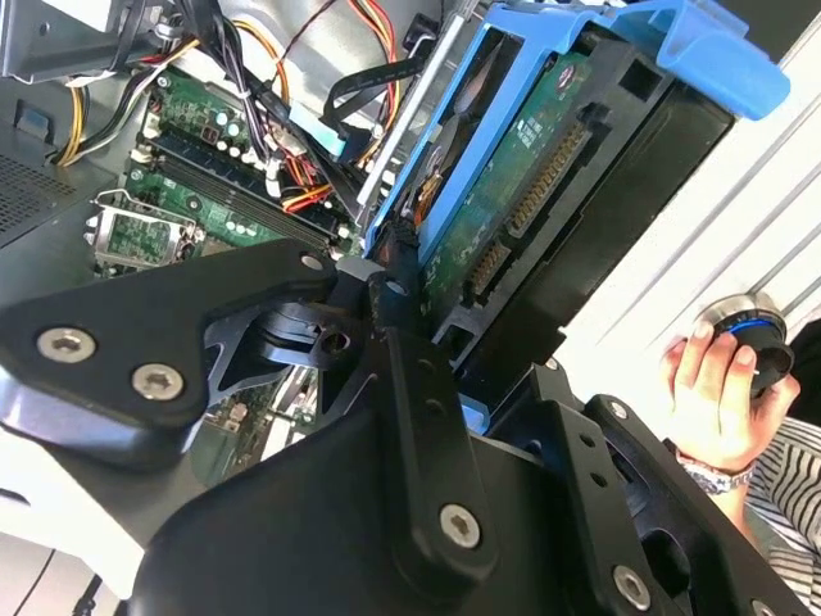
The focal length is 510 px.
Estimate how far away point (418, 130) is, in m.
0.22
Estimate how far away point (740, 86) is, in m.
0.09
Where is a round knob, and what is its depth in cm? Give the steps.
Position in the image: (751, 336)
Opposite edges: (721, 298), (784, 375)
Apparent size = √((784 − 721)² + (375 − 298)²) = 99 px
Physical size ≈ 7.6 cm
Distance = focal length × physical size / apparent size = 510 × 7.6 / 99 = 39.2 cm
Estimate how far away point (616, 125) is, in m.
0.10
